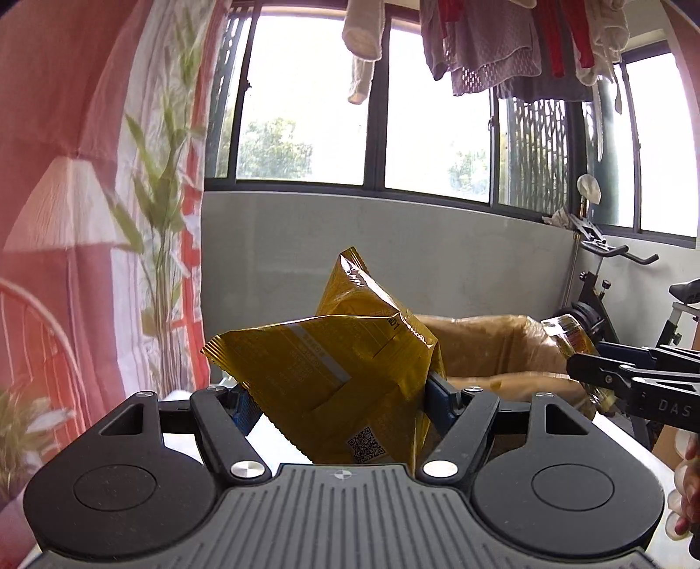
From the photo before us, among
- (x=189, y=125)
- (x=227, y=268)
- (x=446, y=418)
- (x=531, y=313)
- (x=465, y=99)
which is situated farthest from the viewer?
(x=531, y=313)

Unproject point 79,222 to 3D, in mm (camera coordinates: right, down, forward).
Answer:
(-368, -104, 338)

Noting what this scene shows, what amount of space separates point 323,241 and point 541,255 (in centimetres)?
133.5

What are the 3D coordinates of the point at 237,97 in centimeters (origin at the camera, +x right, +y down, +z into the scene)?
(-55.7, -104.1, 142.6)

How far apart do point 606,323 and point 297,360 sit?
1800 millimetres

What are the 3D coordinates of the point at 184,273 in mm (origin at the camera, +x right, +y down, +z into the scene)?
(-389, -56, 731)

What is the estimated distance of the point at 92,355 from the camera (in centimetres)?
38.6

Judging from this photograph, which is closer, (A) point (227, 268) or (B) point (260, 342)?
(B) point (260, 342)

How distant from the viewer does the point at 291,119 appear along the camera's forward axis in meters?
1.519

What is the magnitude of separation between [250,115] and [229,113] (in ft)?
0.419

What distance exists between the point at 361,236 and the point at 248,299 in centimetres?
62.8

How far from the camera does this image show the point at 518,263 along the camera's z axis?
1.747m

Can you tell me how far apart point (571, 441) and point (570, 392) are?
0.252 meters

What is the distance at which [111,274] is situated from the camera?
0.436 m

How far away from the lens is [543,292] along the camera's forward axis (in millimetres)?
1810

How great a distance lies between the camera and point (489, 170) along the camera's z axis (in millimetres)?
1747

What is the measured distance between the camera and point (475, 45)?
1.094 m

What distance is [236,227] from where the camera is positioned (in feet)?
4.823

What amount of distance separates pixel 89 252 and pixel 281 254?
3.830 feet

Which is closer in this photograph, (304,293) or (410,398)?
(410,398)

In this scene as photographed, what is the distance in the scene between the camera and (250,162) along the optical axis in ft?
5.043

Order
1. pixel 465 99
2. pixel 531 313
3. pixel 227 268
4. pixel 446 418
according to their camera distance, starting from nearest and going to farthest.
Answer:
pixel 446 418 → pixel 227 268 → pixel 465 99 → pixel 531 313

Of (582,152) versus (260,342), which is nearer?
(260,342)
